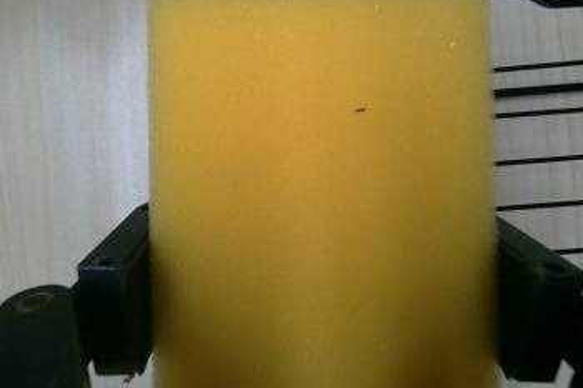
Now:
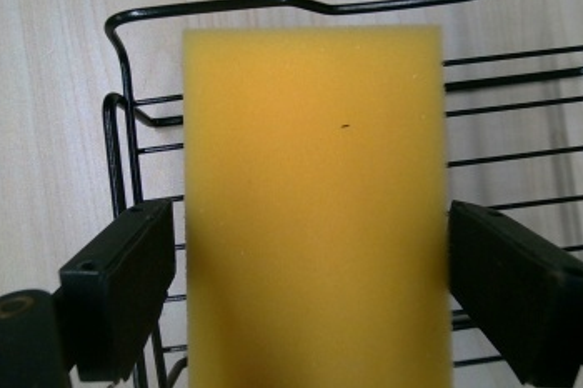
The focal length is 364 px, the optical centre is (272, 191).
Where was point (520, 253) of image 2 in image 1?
on the gripper
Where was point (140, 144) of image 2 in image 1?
hidden
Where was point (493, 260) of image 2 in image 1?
on the gripper
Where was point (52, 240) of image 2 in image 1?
hidden
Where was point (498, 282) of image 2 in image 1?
on the gripper
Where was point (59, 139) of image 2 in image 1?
hidden
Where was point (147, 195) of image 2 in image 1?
hidden
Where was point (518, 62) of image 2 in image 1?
out of view
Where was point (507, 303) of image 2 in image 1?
on the gripper
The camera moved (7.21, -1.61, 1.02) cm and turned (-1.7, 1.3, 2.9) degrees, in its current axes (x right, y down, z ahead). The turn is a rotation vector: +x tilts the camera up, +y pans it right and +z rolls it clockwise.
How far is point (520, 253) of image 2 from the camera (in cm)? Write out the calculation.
Match in image 1: it moves with the camera, so can't triangulate
Estimated depth ≈ 6.7 cm
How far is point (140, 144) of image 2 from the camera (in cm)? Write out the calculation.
Match in image 1: hidden, so can't triangulate
Estimated depth ≈ 16.4 cm
